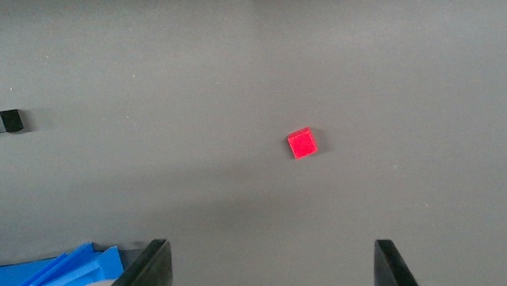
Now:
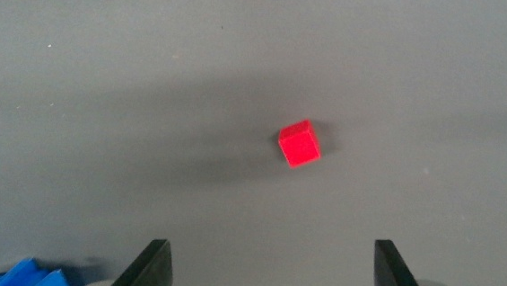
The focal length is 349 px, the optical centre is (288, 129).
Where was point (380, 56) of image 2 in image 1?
[357, 82]
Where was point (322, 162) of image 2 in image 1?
[319, 160]
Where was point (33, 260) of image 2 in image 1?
[91, 244]
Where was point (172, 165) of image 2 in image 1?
[209, 163]
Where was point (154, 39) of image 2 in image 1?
[205, 71]
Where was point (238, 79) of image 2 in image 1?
[260, 98]
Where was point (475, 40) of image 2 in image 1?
[420, 72]
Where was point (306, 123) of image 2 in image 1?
[307, 130]
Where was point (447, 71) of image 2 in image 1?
[403, 92]
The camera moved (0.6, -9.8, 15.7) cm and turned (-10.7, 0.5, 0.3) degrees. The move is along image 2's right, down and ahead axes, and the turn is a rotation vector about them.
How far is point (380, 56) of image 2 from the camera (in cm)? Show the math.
In image 1: (357, 82)
Lens distortion: small
With the camera's turn undone = (357, 82) rotated by (10.7, -0.5, -0.3) degrees = (356, 13)
Shift in y = 13 - 56 = -43 px
Pixels from centre = 13 - 129 = -116 px
Depth = (focal length · move down - pixels from centre · move ahead) / shift = (349 · (-9.8) - (-116) · 15.7) / (-43) = (-3420.2 - (-1821.2)) / (-43) = -1599 / (-43) = 37.2 cm
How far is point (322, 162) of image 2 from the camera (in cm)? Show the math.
In image 1: (319, 160)
Lens distortion: small
With the camera's turn undone = (319, 160) rotated by (10.7, -0.5, -0.3) degrees = (316, 94)
Shift in y = 94 - 162 = -68 px
Pixels from centre = 94 - 129 = -35 px
Depth = (focal length · move down - pixels from centre · move ahead) / shift = (349 · (-9.8) - (-35) · 15.7) / (-68) = (-3420.2 - (-549.5)) / (-68) = -2870.7 / (-68) = 42.2 cm
